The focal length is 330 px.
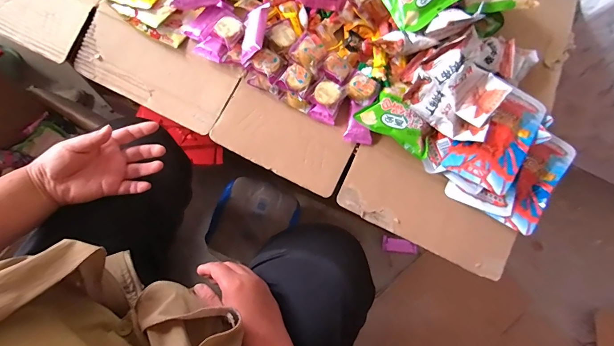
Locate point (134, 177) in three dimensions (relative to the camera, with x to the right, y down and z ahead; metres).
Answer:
(-0.250, 0.006, 0.473)

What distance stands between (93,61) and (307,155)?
403 mm

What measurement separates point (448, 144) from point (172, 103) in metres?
0.457

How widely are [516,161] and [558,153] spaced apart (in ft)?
0.379

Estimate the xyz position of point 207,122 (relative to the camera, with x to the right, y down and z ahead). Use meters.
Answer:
(-0.164, -0.084, 0.540)

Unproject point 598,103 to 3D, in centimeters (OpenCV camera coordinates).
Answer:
(76.1, -18.2, 84.9)

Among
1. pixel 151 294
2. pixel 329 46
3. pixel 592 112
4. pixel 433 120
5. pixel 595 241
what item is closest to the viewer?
pixel 151 294

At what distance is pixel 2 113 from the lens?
740mm

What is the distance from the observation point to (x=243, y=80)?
0.541 metres

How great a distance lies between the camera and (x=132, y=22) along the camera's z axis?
1.799 feet

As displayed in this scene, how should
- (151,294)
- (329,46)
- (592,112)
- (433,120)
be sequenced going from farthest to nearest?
(592,112) → (329,46) → (433,120) → (151,294)

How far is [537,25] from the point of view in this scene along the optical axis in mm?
643

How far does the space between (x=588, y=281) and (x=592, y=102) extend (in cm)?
50.8

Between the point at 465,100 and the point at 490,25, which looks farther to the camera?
the point at 490,25

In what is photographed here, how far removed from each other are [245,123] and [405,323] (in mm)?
672

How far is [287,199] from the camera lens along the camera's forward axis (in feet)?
2.674

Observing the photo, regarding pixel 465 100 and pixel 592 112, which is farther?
pixel 592 112

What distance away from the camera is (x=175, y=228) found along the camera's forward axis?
568 mm

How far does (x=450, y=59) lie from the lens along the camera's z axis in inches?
18.79

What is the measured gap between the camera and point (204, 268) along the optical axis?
0.433 m

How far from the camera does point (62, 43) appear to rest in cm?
56.9

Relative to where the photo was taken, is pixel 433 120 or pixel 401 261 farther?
pixel 401 261

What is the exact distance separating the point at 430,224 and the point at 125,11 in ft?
2.006
